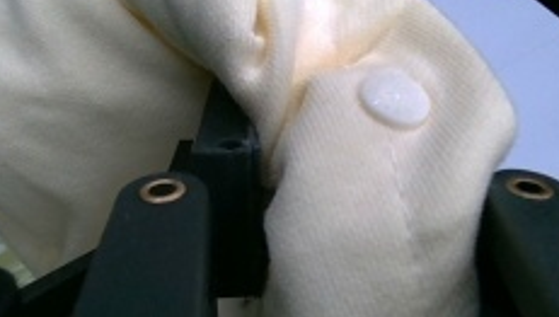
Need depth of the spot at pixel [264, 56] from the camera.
Roughly 82 millimetres from the viewpoint.
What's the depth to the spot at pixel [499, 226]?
Close to 73 millimetres.
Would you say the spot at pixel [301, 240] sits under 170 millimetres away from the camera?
yep
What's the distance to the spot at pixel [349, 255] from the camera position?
It's roughly 72 millimetres from the lens.
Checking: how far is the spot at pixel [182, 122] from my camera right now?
110 millimetres from the camera.
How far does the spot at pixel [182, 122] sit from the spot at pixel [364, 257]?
Somewhere around 54 millimetres.
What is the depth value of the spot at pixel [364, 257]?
72 millimetres, roughly.
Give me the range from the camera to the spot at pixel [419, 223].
72 millimetres from the camera.
